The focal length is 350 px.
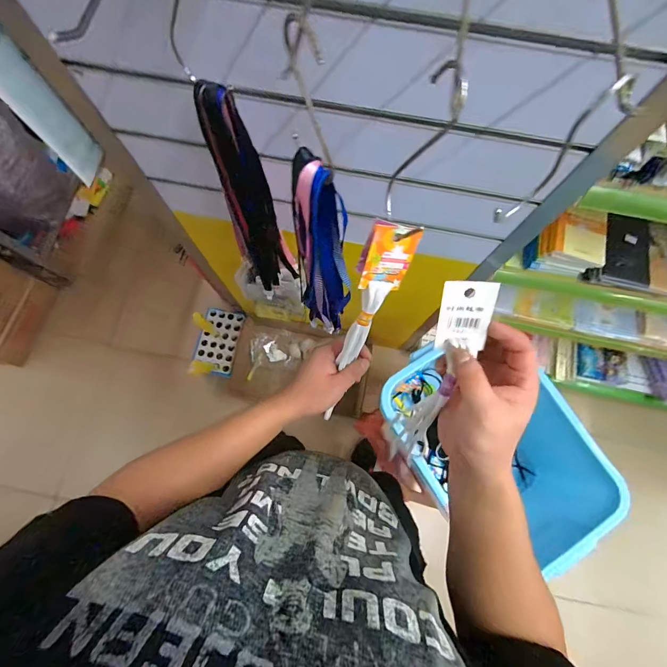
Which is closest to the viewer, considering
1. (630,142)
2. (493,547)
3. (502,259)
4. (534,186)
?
(493,547)

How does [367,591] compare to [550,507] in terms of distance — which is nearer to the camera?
[367,591]

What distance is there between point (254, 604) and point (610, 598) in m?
2.003

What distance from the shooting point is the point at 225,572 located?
0.749 feet

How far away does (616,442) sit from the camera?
60.42 inches

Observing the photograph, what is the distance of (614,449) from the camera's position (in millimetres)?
1578

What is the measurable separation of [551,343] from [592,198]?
796mm

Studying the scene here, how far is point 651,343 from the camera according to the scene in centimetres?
97.3

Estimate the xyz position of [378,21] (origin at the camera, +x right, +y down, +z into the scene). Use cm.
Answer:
(4.1, -28.4, 31.6)

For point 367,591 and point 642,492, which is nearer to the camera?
point 367,591

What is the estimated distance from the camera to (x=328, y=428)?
1381 millimetres

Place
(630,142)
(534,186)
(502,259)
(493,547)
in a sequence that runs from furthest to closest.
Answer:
(502,259)
(534,186)
(630,142)
(493,547)

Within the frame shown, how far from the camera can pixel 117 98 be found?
1.449 feet

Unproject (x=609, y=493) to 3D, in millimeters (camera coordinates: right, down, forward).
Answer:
(569, 331, 718)

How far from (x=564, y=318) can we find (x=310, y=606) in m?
1.053

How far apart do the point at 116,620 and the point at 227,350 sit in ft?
3.886

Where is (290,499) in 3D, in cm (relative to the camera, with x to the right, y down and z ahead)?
(-4.4, 16.9, 35.4)

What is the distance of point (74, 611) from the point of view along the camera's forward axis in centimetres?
18.6

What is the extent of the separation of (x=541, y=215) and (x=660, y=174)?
14.2 centimetres

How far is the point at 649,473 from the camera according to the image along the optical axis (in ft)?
4.878

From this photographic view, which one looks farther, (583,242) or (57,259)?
(57,259)

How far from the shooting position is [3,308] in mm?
1308

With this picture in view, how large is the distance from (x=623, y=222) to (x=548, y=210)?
370 millimetres
